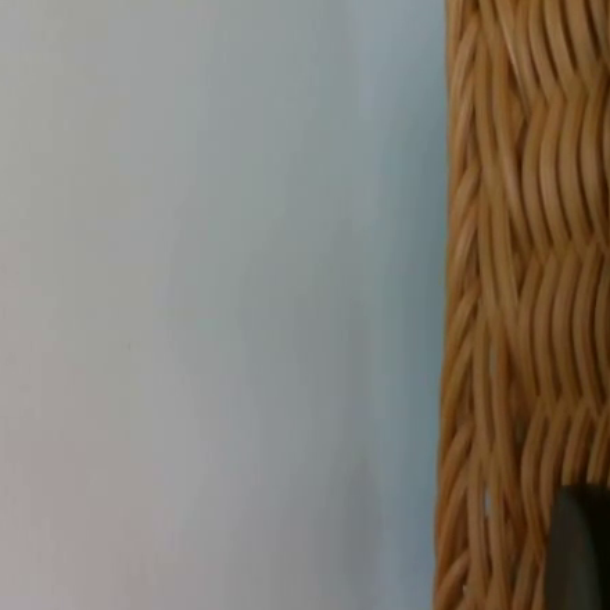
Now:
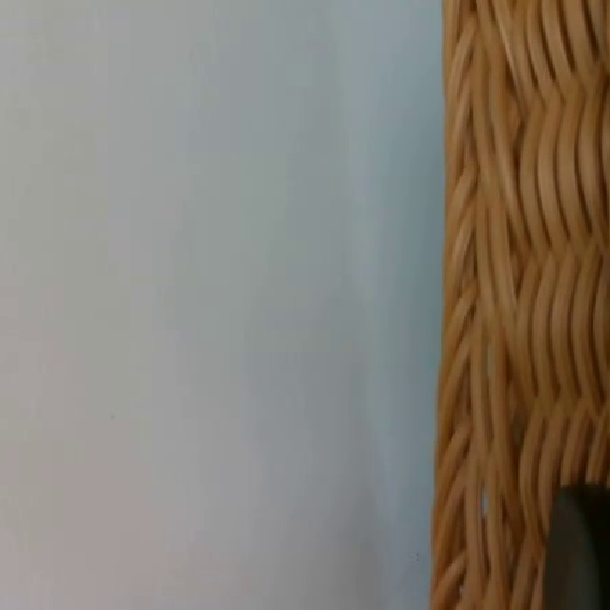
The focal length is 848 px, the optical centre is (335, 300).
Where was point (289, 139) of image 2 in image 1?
[302, 67]
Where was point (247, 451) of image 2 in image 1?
[263, 382]
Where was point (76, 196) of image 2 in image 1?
[91, 121]
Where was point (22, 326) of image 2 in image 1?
[40, 253]
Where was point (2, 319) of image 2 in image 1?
[19, 245]
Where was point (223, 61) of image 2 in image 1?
out of view
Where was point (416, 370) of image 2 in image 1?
[428, 306]
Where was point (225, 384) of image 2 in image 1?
[241, 316]
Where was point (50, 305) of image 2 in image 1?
[67, 232]
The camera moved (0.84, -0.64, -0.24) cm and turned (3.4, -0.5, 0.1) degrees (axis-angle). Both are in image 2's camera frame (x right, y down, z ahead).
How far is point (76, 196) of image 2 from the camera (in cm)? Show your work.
In image 1: (91, 121)
Lens distortion: small
Corrected for the turn = (91, 121) rotated by (-3.4, 0.5, -0.1) degrees = (101, 174)
Shift in x = 101 - 76 = 25 px
Pixels from centre = 101 - 335 = -234 px
Depth = (focal length * move right - pixels from centre * move ahead) / shift = (848 * 0.84 - (-234) * (-0.24)) / 25 = (712.32 - 56.16) / 25 = 656.16 / 25 = 26.2 cm
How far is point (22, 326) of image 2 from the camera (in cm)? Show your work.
In image 1: (40, 253)
Lens distortion: small
Corrected for the turn = (40, 253) rotated by (-3.4, 0.5, -0.1) degrees = (49, 304)
Shift in x = 49 - 22 = 27 px
Pixels from centre = 49 - 335 = -286 px
Depth = (focal length * move right - pixels from centre * move ahead) / shift = (848 * 0.84 - (-286) * (-0.24)) / 27 = (712.32 - 68.64) / 27 = 643.68 / 27 = 23.8 cm
